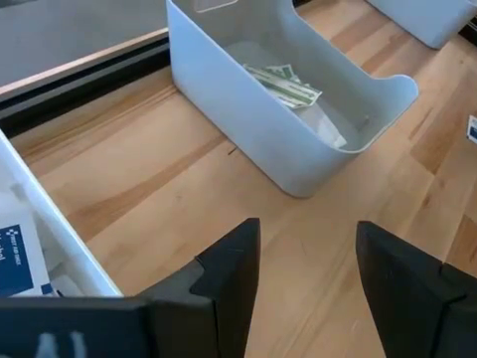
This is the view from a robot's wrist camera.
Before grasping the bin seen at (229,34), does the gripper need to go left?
yes
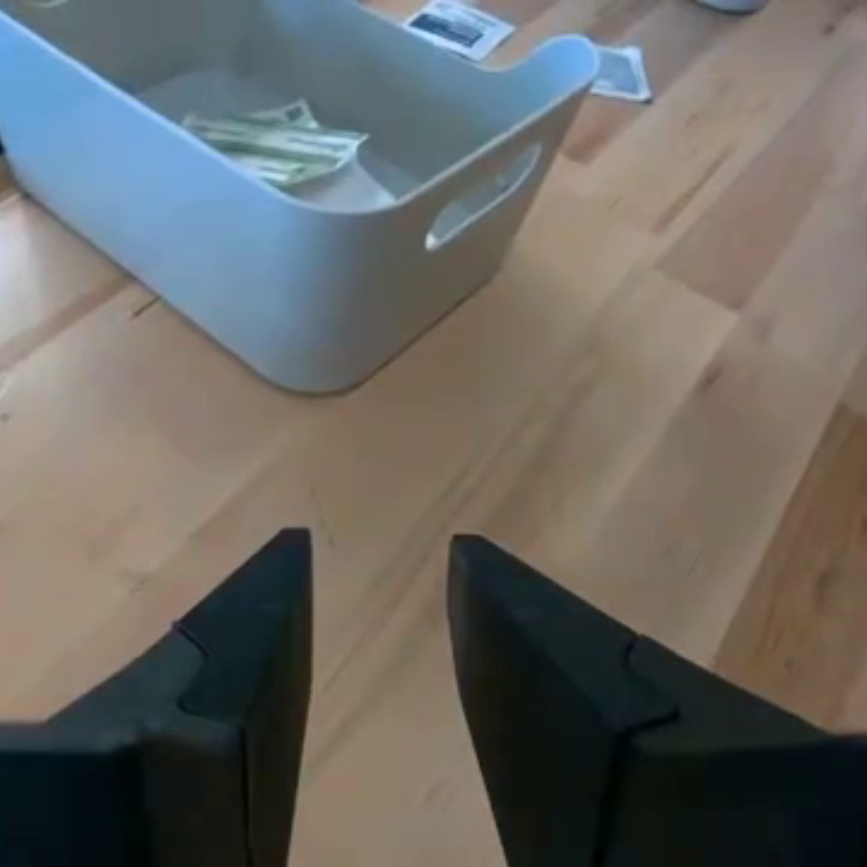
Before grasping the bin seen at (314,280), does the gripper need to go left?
yes
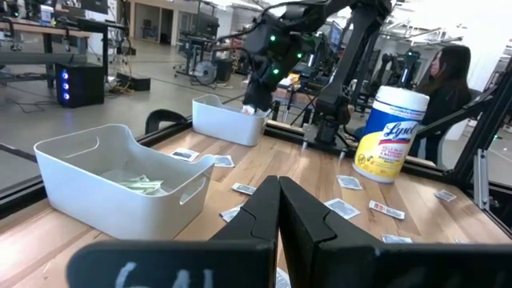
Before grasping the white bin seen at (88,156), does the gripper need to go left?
yes
